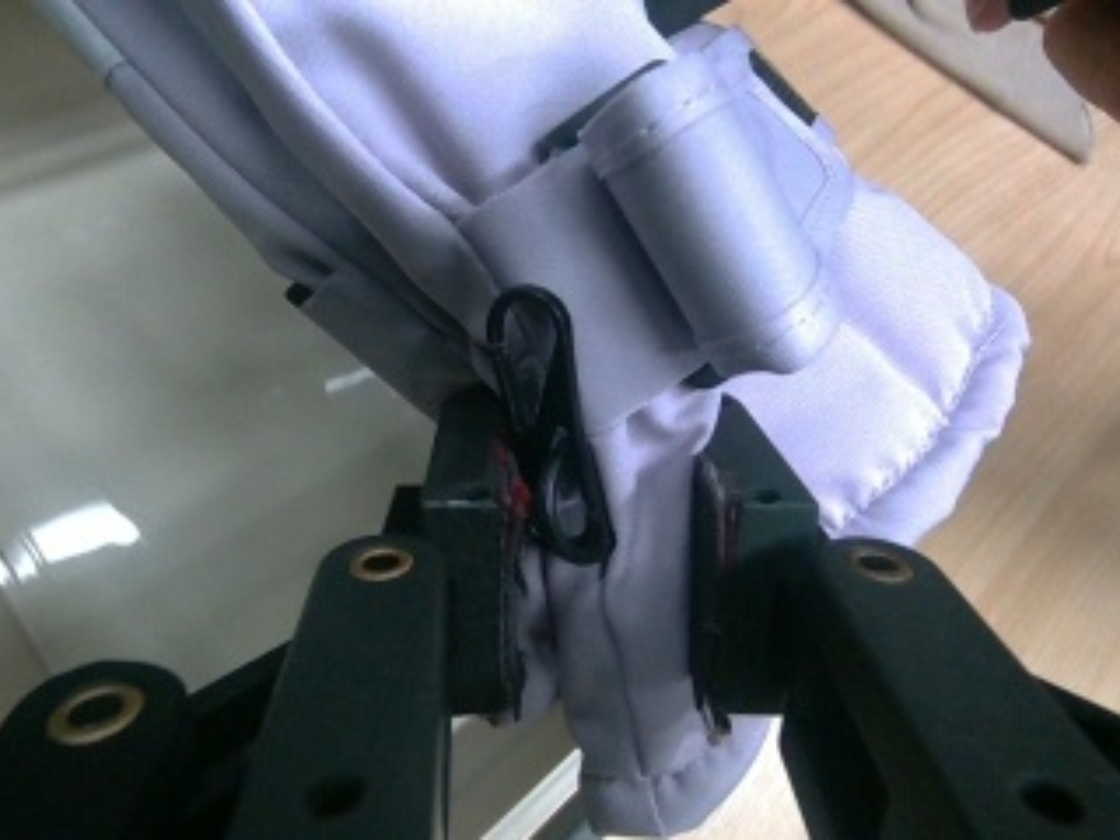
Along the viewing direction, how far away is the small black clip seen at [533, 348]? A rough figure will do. 9 cm or so.
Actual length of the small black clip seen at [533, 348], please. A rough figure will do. Best guess, 3 cm.
